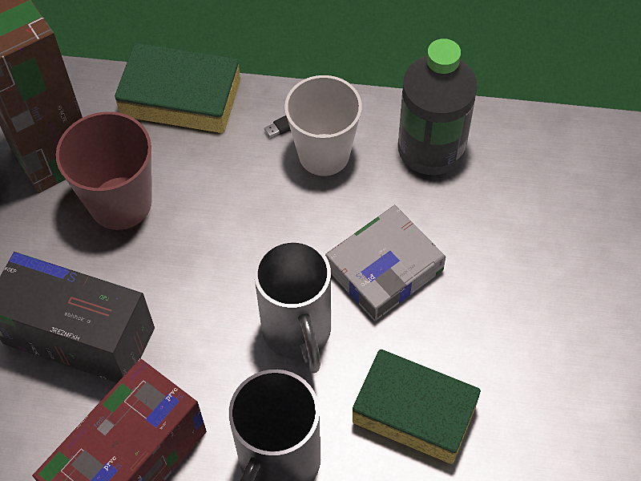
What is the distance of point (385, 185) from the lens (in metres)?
1.11

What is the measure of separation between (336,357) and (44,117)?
352 millimetres

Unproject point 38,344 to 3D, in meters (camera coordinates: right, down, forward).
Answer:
(-0.254, 0.093, 0.995)

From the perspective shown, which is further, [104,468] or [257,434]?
[257,434]

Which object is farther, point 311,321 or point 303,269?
point 303,269

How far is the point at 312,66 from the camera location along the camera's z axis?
2.33 metres

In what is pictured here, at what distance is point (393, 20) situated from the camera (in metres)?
2.39

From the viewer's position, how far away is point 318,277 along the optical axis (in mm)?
995

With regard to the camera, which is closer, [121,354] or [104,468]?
[104,468]

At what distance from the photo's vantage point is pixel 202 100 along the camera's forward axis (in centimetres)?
112.6

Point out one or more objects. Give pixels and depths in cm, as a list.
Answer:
- sponge (179, 87): 113.4 cm
- mug (294, 284): 102.7 cm

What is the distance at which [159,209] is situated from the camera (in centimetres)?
110.3

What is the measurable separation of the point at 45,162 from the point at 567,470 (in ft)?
1.87

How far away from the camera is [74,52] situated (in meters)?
2.36

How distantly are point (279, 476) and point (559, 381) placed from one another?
0.917 ft

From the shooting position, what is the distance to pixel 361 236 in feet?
3.45

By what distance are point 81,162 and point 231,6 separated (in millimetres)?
1419

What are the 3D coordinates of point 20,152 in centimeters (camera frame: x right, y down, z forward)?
(-28.5, -8.3, 104.9)
